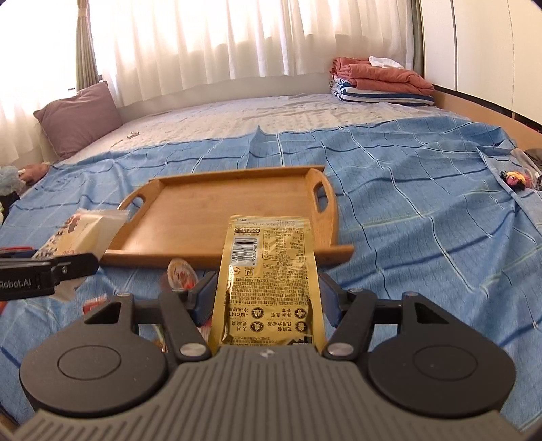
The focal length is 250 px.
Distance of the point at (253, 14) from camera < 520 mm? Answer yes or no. no
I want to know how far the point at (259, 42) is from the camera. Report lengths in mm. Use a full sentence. Seen from the camera, the point at (259, 42) lies at a depth of 1297 mm.
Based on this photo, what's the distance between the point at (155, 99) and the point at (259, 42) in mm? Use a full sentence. From the point at (155, 99) to the point at (259, 42) it is 801 mm.
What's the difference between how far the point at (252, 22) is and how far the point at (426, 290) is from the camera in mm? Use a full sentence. The difference in camera distance, the point at (252, 22) minus the point at (426, 290), is 980 mm.
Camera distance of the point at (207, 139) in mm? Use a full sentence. The photo places the point at (207, 139) at a depth of 794 mm.
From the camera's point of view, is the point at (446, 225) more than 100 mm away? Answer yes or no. yes
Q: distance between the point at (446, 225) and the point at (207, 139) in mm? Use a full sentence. The point at (446, 225) and the point at (207, 139) sit about 726 mm from each other.
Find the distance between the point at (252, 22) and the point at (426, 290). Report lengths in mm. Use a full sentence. As the crow flies, the point at (252, 22) to the point at (426, 290) is 1634 mm.
